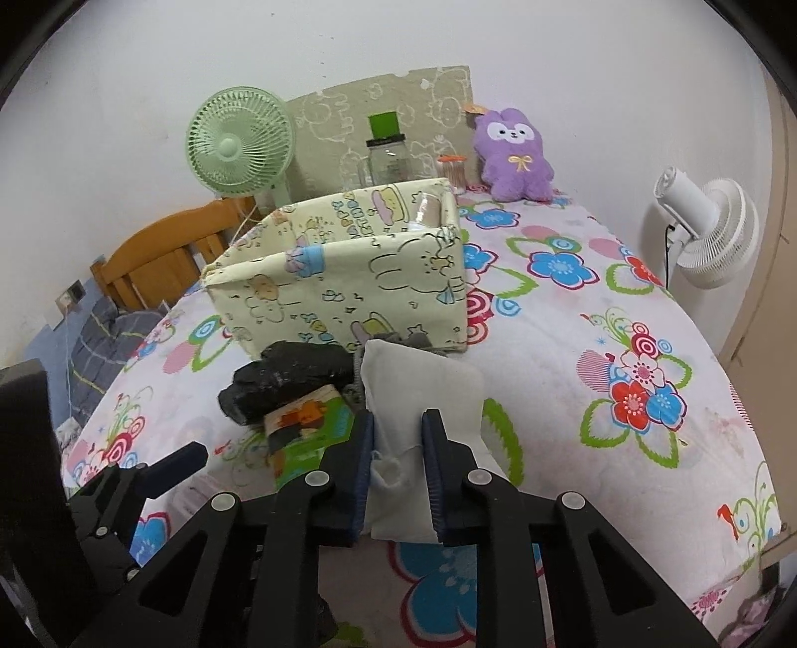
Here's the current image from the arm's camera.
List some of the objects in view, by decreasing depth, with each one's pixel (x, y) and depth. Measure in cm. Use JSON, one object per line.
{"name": "wooden chair", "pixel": [156, 264], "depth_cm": 78.8}
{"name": "small jar", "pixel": [452, 167], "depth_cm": 51.3}
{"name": "small jar", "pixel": [389, 161], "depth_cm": 47.1}
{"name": "purple plush toy", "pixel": [515, 168], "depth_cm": 44.4}
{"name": "green fan", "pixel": [240, 142], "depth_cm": 37.7}
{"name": "yellow fabric storage bin", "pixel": [346, 269], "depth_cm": 18.7}

